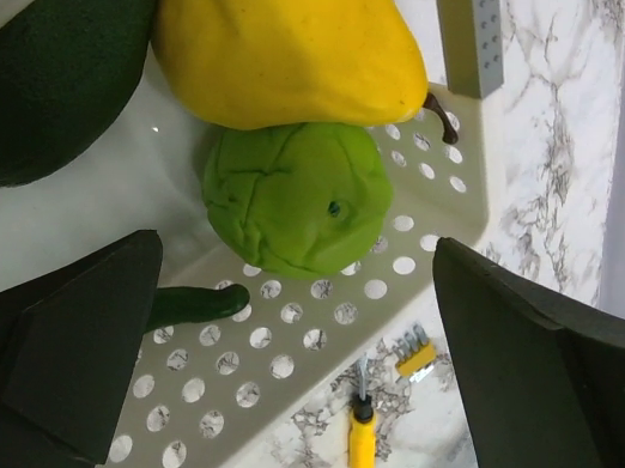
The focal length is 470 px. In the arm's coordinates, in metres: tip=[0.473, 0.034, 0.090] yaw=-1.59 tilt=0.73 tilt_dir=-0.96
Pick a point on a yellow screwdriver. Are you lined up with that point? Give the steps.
Yellow screwdriver: pixel (363, 414)
Spot straight below the gripper: (286, 244)
Error right in the picture ~ 0.091 m
Error up in the picture ~ -0.209 m
Picture right, in the arm's axes = (cos(yaw), sin(yaw)) = (cos(-1.59), sin(-1.59)) = (-0.019, -1.000)
Picture up, in the arm's axes = (-sin(yaw), cos(yaw)) = (1.000, -0.019)
Move = error right * picture right + error up * picture up = 0.091 * (-0.019, -1.000) + (-0.209) * (1.000, -0.019) = (-0.211, -0.087) m
Goal = tip + move = (0.473, 0.034) + (-0.211, -0.087) = (0.262, -0.053) m
Length of the move = sqrt((-0.211)**2 + (-0.087)**2) = 0.228 m
Lined up (within 0.02 m)? 0.228 >= 0.02, so no
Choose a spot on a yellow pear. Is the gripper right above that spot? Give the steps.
Yellow pear: pixel (280, 29)
Spot straight below the gripper: (286, 244)
Error right in the picture ~ -0.003 m
Error up in the picture ~ 0.067 m
Picture right, in the arm's axes = (cos(yaw), sin(yaw)) = (cos(-1.59), sin(-1.59)) = (-0.019, -1.000)
Picture up, in the arm's axes = (-sin(yaw), cos(yaw)) = (1.000, -0.019)
Move = error right * picture right + error up * picture up = -0.003 * (-0.019, -1.000) + 0.067 * (1.000, -0.019) = (0.067, 0.002) m
Goal = tip + move = (0.473, 0.034) + (0.067, 0.002) = (0.540, 0.036) m
Length of the move = sqrt(0.067**2 + 0.002**2) = 0.067 m
Lined up (within 0.02 m)? 0.067 >= 0.02, so no
